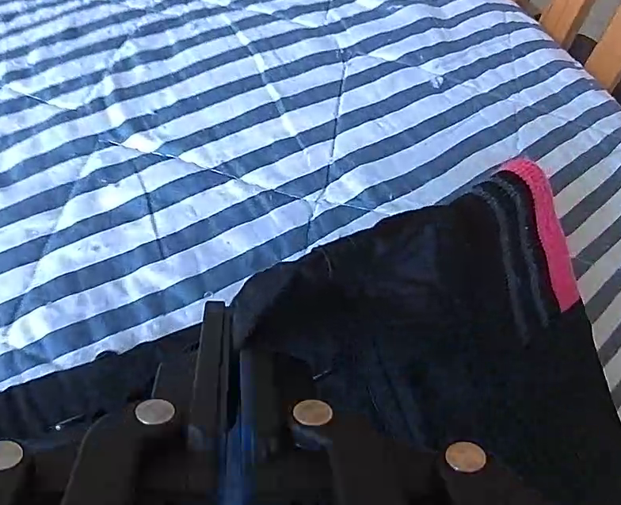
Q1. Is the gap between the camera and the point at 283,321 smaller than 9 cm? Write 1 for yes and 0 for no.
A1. 0

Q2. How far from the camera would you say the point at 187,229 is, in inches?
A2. approx. 7.6 in

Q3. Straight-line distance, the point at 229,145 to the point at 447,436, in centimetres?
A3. approx. 15.1 cm

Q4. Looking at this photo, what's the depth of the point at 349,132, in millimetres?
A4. approx. 228 mm

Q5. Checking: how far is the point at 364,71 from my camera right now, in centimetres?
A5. approx. 24.9 cm

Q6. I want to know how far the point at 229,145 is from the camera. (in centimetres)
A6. approx. 21.4 cm

